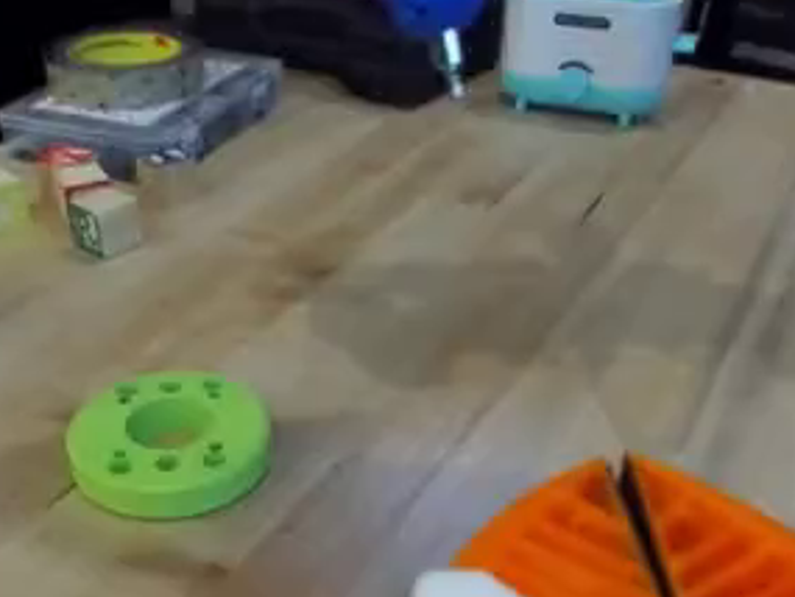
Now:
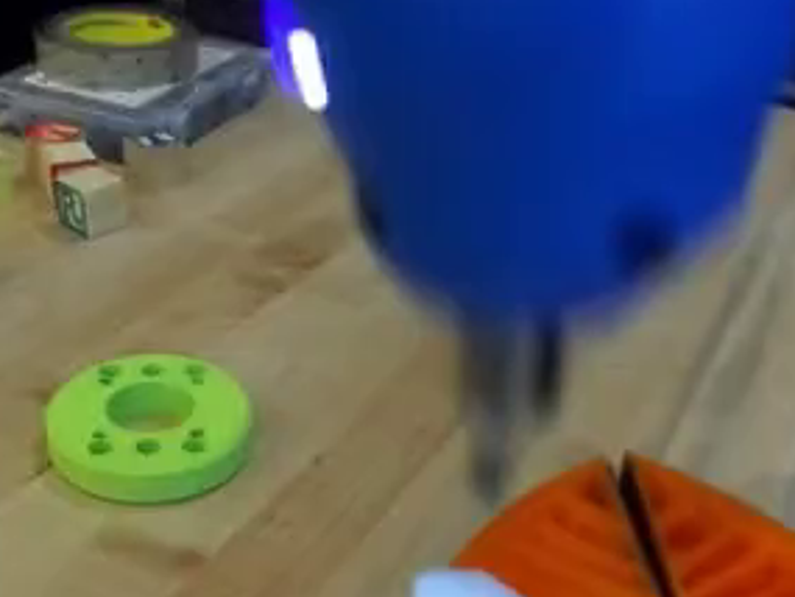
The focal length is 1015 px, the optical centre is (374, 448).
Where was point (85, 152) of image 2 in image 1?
[97, 173]
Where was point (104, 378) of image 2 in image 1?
[123, 396]
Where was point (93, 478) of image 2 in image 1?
[115, 497]
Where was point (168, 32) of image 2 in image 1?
[174, 49]
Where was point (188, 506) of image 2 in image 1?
[209, 520]
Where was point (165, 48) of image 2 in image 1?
[172, 65]
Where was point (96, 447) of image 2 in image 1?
[117, 466]
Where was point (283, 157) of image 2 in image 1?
[294, 166]
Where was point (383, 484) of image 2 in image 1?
[403, 488]
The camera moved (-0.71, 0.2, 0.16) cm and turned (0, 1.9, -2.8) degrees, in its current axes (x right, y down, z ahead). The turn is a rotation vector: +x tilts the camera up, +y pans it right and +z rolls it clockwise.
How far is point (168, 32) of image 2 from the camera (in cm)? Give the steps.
Same point in image 1: (174, 49)
Lens distortion: small
Without the rotation = (174, 49) rotated by (0, -1.9, 2.8) degrees = (159, 36)
Shift in x = 159 - 168 = -9 px, too small to triangulate
Depth ~ 74.5 cm
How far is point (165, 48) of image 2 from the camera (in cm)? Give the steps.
Same point in image 1: (172, 65)
Lens distortion: small
Without the rotation = (172, 65) rotated by (0, -1.9, 2.8) degrees = (156, 52)
Shift in x = 156 - 165 = -9 px, too small to triangulate
Depth ~ 70.8 cm
